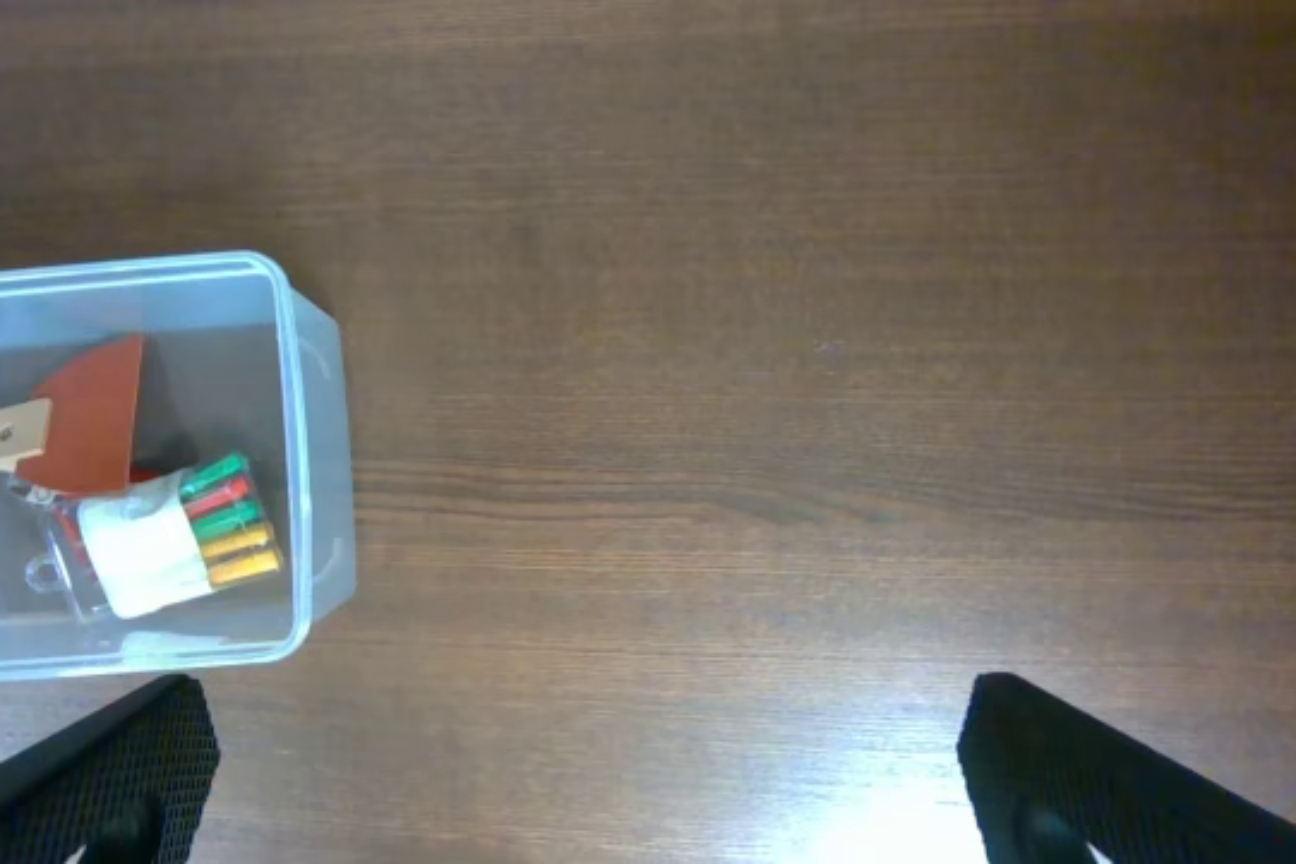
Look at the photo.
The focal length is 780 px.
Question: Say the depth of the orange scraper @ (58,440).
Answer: Roughly 42.6 cm

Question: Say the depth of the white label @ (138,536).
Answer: Roughly 40.1 cm

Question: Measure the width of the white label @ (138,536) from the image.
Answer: Roughly 5.2 cm

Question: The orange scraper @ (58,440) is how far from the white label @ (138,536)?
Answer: Roughly 8.1 cm

